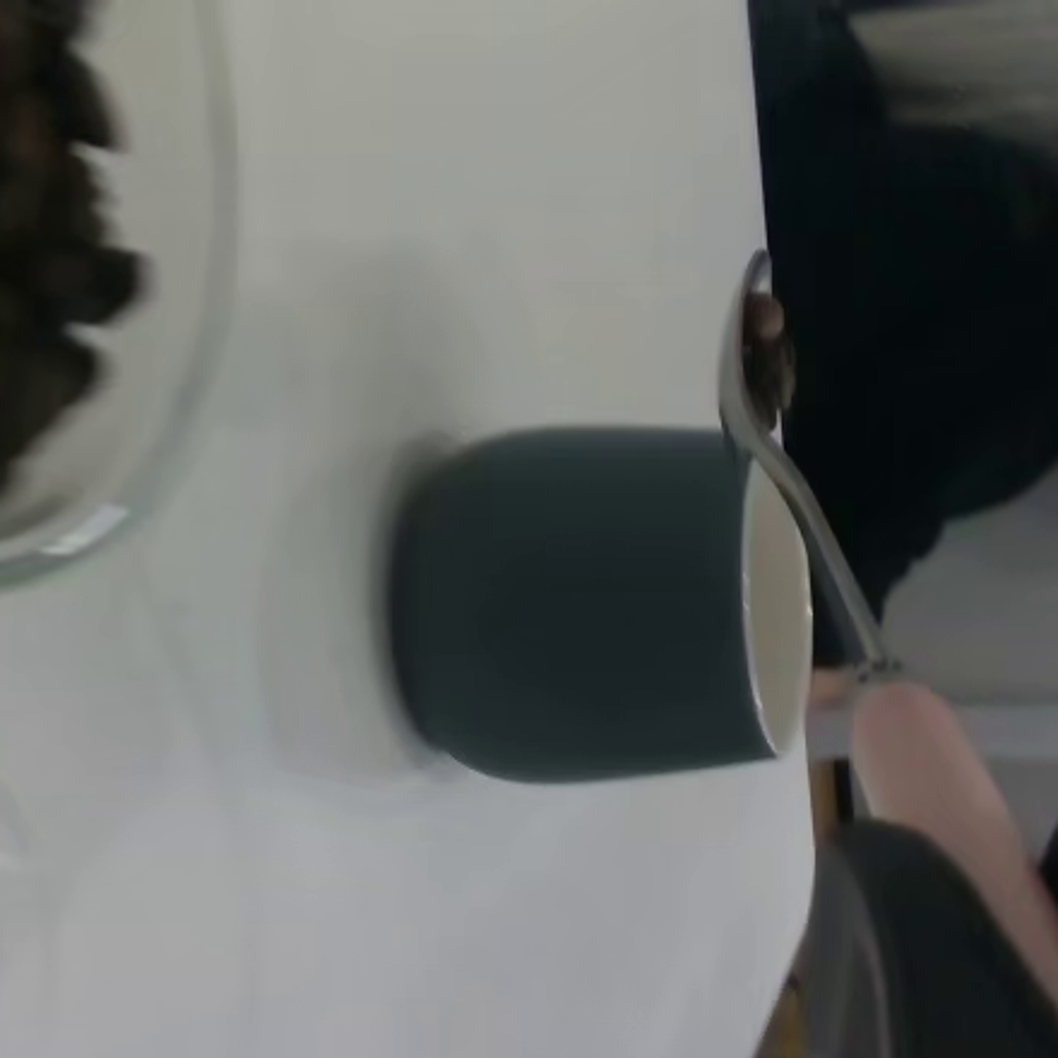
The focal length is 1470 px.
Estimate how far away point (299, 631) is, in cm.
32.3
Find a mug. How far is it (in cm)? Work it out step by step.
Pixel: (597, 587)
Edge pixels: (598, 429), (598, 777)
Size in the image = 777 - 429 = 348 px
True size ≈ 8.4 cm
Distance from the camera = focal length · true size / size in the image = 1470 · 8.4 / 348 = 35.5 cm
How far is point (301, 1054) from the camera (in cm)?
31.7
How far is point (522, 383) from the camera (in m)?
0.46
